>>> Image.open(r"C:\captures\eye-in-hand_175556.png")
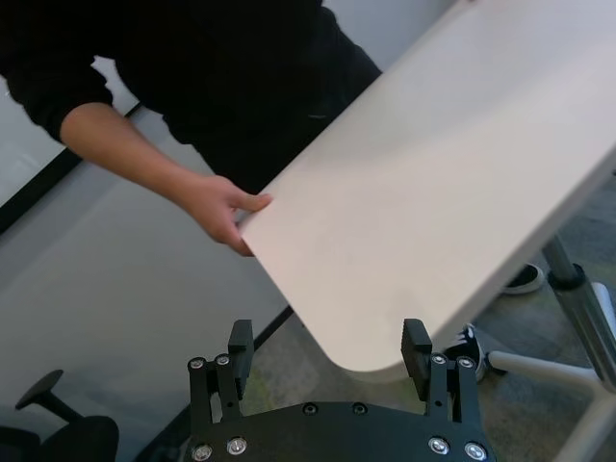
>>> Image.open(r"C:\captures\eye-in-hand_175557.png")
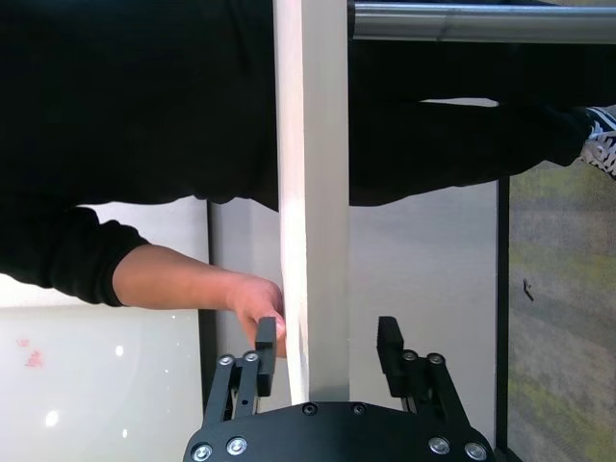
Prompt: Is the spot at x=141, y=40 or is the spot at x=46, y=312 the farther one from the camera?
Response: spot at x=46, y=312

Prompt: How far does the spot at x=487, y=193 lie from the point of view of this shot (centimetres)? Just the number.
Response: 129.1

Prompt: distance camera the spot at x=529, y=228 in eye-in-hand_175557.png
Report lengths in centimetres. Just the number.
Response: 117.7

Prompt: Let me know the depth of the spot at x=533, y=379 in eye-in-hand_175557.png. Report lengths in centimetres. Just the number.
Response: 118.0

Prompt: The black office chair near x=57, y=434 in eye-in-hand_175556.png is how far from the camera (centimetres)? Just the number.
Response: 128.6

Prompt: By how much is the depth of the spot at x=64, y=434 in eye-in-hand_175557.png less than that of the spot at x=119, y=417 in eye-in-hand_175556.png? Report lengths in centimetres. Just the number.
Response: 31.4

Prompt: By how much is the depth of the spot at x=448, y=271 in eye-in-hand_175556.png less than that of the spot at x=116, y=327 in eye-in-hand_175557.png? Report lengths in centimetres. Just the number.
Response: 95.1

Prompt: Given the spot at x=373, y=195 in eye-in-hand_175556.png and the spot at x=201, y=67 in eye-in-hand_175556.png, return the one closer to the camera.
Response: spot at x=373, y=195 in eye-in-hand_175556.png

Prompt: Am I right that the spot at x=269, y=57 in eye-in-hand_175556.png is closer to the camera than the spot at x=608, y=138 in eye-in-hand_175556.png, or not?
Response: nope

